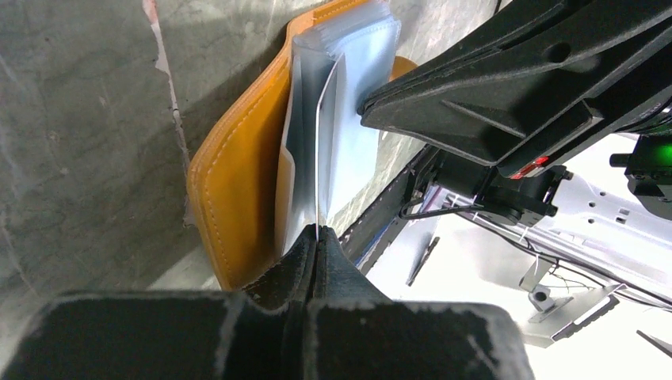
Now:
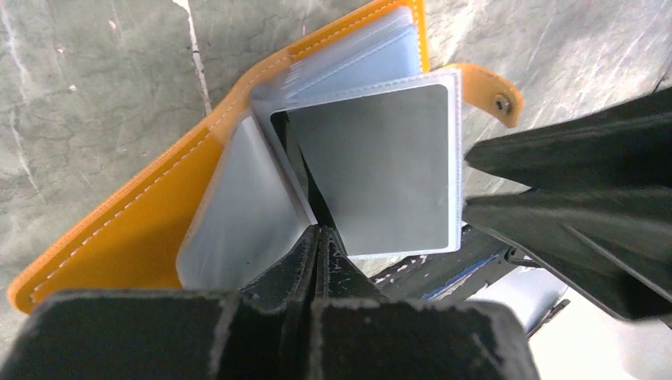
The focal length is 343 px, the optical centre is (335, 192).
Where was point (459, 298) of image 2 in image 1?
[373, 261]
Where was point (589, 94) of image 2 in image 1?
hidden
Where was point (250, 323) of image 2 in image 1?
on the gripper
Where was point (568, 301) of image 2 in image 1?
[438, 237]
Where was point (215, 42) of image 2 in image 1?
[192, 97]
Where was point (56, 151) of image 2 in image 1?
[48, 239]
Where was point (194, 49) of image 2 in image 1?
[174, 107]
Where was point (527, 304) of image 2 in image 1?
[412, 250]
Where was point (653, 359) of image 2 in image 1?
[495, 263]
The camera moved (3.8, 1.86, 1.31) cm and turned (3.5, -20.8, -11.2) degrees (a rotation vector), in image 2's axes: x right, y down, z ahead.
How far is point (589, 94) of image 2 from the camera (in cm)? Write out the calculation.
Match in image 1: hidden, so can't triangulate
Estimated depth ≈ 27.9 cm
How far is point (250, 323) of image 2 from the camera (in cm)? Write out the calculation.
Match in image 1: it moves with the camera, so can't triangulate
Estimated depth ≈ 3.9 cm
